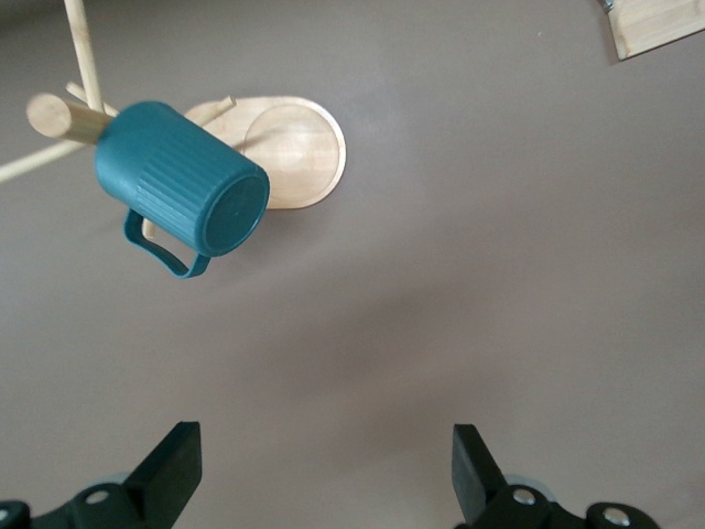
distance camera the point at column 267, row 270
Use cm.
56.5 cm
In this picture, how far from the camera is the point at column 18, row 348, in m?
0.563 m
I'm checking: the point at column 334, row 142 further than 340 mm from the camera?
yep
